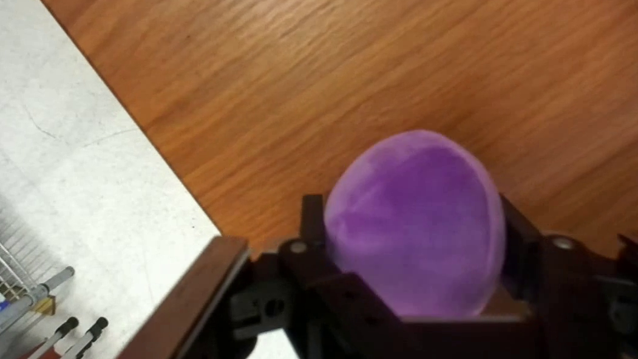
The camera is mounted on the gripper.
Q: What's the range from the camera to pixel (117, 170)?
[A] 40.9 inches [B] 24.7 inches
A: A
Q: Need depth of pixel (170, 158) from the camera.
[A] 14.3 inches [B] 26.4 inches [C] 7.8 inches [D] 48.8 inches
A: C
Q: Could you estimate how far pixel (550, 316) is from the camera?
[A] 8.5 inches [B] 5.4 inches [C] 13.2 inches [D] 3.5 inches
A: D
